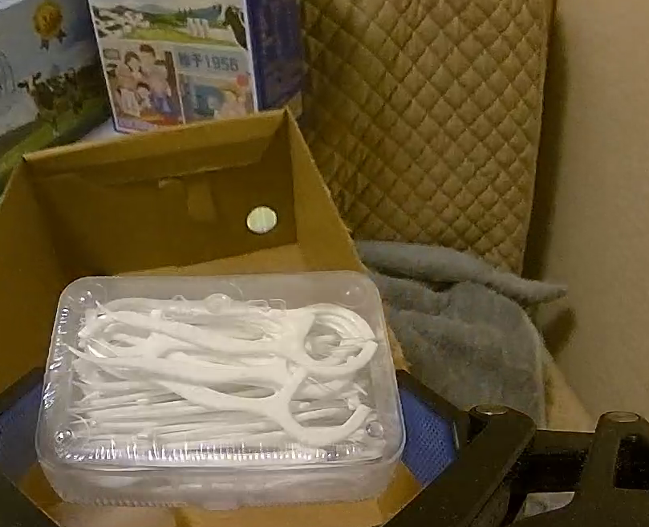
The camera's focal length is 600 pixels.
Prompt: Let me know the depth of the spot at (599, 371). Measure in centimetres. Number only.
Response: 87.4

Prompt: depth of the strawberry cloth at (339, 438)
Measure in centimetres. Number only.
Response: not visible

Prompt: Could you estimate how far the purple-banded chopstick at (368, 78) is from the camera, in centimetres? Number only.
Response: not in frame

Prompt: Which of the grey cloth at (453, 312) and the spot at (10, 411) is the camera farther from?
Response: grey cloth at (453, 312)

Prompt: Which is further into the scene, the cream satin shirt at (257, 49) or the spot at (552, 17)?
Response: cream satin shirt not visible

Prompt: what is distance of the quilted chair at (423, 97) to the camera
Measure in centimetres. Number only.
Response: 74.9

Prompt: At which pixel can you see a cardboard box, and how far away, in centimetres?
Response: (158, 192), 45.5 centimetres

